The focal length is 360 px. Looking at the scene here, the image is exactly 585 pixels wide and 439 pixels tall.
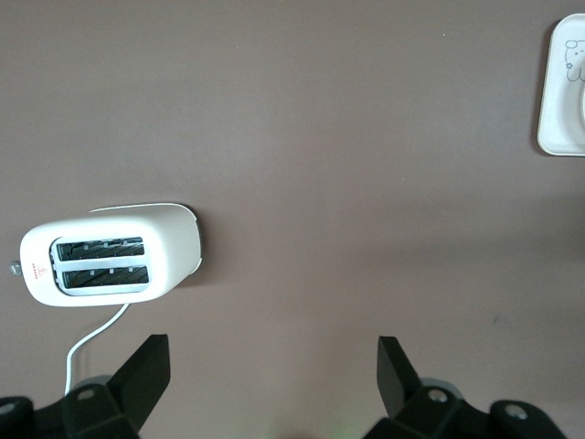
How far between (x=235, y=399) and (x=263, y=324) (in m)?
0.172

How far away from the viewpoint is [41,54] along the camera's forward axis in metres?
0.617

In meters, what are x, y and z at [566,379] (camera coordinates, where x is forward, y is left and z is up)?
(0.669, -0.515, -0.296)

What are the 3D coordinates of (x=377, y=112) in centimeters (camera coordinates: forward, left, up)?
(60.8, -14.0, 19.2)

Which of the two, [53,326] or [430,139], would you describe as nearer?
[430,139]

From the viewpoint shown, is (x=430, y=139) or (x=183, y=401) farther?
(x=183, y=401)

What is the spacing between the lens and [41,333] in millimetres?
702

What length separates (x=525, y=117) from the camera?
0.599 m

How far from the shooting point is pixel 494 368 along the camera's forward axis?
2.206 feet

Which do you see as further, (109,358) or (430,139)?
(109,358)

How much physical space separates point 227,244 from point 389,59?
430 mm

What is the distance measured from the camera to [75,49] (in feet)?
2.014

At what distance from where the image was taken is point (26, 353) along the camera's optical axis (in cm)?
71.0

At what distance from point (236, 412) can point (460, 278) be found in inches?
20.09

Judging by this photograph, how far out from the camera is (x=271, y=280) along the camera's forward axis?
664 mm

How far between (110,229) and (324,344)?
1.405ft

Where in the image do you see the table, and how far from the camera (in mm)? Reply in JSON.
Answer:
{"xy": [302, 229], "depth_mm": 646}

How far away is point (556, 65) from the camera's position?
0.581 metres
